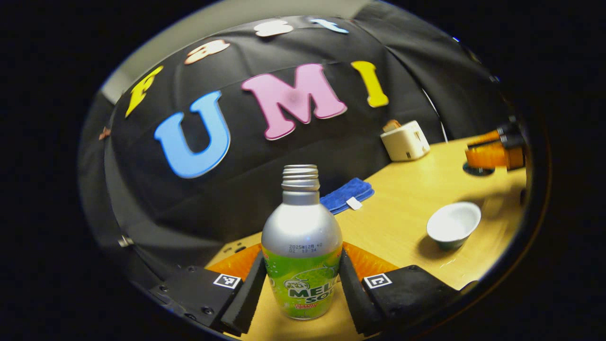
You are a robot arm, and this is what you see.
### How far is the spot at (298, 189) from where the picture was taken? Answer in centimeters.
The depth is 9.3 centimetres.

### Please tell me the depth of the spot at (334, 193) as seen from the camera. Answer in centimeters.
I'd say 53.4 centimetres.

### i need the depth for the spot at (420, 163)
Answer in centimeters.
Depth: 45.3 centimetres.

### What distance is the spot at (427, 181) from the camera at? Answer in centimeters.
The camera is 30.7 centimetres from the spot at (427, 181).

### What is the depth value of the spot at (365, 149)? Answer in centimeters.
Its depth is about 60.1 centimetres.

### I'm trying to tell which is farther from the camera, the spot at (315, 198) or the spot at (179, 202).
The spot at (179, 202) is the farther one.

